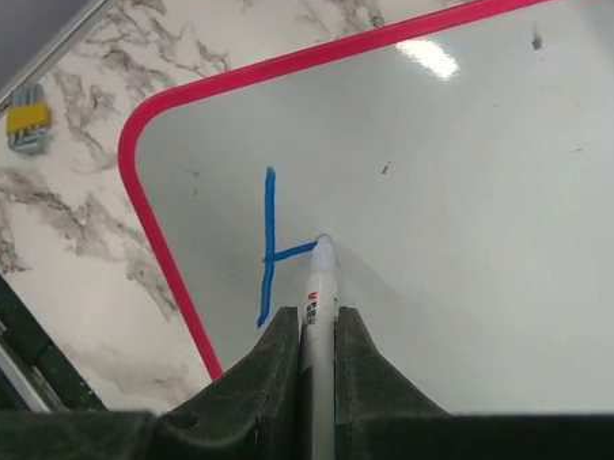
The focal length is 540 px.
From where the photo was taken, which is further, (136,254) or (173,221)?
(136,254)

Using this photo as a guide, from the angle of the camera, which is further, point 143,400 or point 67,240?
point 67,240

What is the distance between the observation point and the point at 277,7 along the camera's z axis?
41.1 cm

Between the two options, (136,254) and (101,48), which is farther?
(101,48)

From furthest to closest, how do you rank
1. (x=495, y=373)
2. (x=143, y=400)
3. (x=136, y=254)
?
(x=136, y=254) → (x=143, y=400) → (x=495, y=373)

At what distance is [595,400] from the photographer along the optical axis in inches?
8.15

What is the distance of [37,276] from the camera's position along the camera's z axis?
1.313 feet

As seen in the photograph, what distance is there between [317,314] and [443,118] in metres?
0.08

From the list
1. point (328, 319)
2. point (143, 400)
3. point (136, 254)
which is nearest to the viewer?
point (328, 319)

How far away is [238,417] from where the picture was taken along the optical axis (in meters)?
0.07

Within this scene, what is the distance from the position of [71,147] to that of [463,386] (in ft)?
1.13

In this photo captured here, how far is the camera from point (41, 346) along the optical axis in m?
0.40

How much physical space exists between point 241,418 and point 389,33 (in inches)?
4.97

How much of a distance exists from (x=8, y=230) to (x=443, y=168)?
0.36 meters

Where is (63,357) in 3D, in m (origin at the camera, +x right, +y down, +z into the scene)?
(-0.176, 0.093, 0.394)

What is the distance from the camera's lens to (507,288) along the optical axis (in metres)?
0.19

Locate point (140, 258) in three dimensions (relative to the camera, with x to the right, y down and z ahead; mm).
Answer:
(-117, 20, 385)

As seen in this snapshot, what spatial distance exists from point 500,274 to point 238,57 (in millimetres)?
289

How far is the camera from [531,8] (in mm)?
156

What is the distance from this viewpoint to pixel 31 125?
42.2cm

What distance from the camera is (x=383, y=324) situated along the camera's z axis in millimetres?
198

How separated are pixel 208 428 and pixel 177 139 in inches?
4.89

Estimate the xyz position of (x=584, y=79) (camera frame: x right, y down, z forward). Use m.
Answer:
(0.087, -0.048, 0.163)
